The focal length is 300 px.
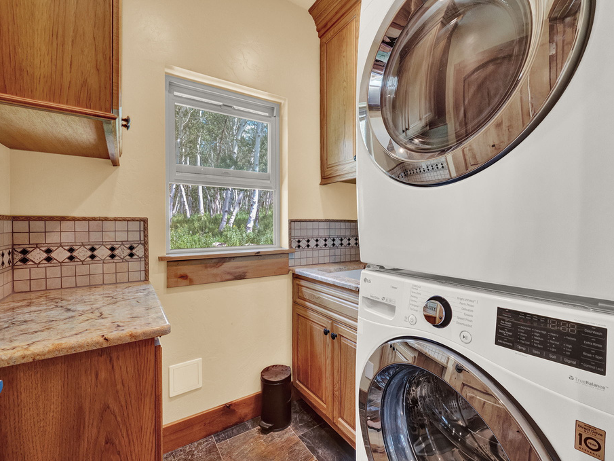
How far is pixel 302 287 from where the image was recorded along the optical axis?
188cm

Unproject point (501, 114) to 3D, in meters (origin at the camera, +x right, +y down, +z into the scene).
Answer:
(0.38, -0.23, 0.57)

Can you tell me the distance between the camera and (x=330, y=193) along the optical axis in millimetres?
2192

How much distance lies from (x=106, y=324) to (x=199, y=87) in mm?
1442

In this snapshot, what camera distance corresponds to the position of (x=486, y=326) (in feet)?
1.91

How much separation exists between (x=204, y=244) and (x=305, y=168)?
32.5 inches

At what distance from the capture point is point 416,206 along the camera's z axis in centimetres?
73

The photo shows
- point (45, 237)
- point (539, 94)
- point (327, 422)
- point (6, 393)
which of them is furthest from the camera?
point (327, 422)

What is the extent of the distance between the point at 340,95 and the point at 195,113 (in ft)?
2.97

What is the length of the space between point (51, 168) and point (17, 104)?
69 cm

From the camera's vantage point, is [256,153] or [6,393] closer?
[6,393]

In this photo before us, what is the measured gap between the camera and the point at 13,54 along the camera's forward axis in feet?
2.61

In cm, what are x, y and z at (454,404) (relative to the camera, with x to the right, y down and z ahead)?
(38, 45, 76)

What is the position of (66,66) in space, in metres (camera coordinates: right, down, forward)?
(-0.65, -0.45, 0.84)

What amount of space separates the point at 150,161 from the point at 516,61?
5.24 feet

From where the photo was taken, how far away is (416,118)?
78 cm

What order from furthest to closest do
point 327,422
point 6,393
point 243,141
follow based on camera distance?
point 243,141 → point 327,422 → point 6,393

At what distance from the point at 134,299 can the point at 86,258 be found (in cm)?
42

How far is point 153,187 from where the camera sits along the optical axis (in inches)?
63.2

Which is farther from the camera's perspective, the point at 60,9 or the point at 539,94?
the point at 60,9

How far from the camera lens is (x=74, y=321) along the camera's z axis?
934 millimetres

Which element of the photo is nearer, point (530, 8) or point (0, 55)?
point (530, 8)

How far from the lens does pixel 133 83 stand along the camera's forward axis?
1.55 m
